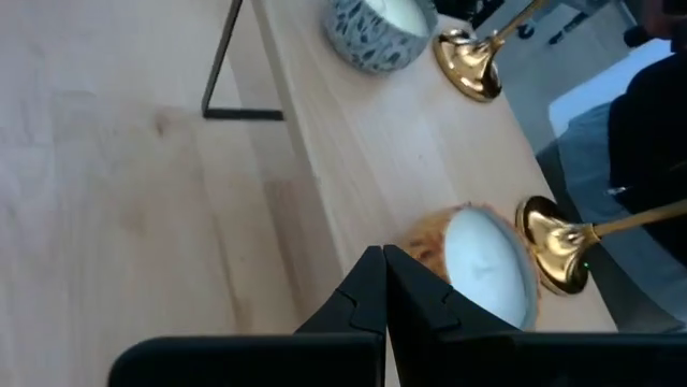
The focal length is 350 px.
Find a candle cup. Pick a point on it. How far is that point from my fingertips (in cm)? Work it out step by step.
Where the fingertips would meet: at (378, 257), depth ~ 11.0 cm
Candle cup: at (378, 37), depth ~ 16.9 cm
Ahead = object depth - fingertip depth = 16.9 - 11.0 = 5.9 cm
Right of the fingertips ~ 0.6 cm
Down from the fingertips ~ -9.7 cm
Distance = sqrt(ahead**2 + right**2 + down**2) = sqrt(5.9**2 + 0.6**2 + (-9.7)**2) = 11.4 cm
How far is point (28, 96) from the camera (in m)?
0.238
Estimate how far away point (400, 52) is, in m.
0.177
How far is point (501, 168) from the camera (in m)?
0.234
